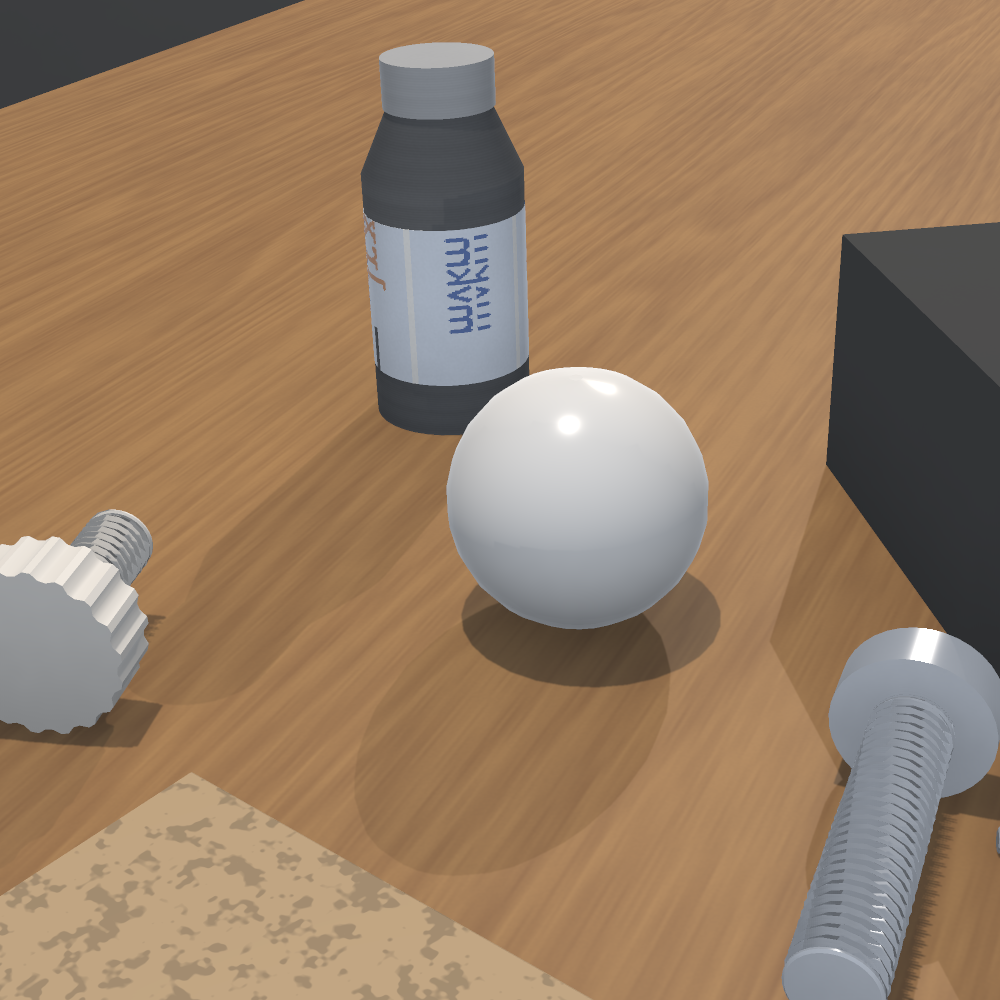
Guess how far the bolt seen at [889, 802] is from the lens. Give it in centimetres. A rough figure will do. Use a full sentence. Relative to the camera, the bolt seen at [889, 802] sits at a depth of 26 cm.
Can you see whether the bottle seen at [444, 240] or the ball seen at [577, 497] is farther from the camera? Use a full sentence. Of the bottle seen at [444, 240] and the ball seen at [577, 497], the one sitting further away is the bottle.
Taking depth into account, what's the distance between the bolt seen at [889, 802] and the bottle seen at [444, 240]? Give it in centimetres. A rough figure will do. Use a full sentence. The distance from the bolt seen at [889, 802] to the bottle seen at [444, 240] is 21 cm.
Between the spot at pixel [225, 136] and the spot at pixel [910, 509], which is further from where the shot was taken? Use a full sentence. Out of the spot at pixel [910, 509] and the spot at pixel [225, 136], the one further from the camera is the spot at pixel [225, 136].
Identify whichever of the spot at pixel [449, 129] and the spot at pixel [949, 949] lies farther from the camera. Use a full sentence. Given the spot at pixel [449, 129] and the spot at pixel [949, 949], the farther one from the lens is the spot at pixel [449, 129].
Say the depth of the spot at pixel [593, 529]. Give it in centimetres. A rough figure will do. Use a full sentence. In this image, the depth of the spot at pixel [593, 529] is roughly 32 cm.
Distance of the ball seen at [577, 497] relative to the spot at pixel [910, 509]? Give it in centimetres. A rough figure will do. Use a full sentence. The spot at pixel [910, 509] and the ball seen at [577, 497] sit about 9 cm from each other.
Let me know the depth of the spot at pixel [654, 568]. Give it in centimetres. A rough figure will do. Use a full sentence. As far as I can tell, the spot at pixel [654, 568] is 33 cm from the camera.
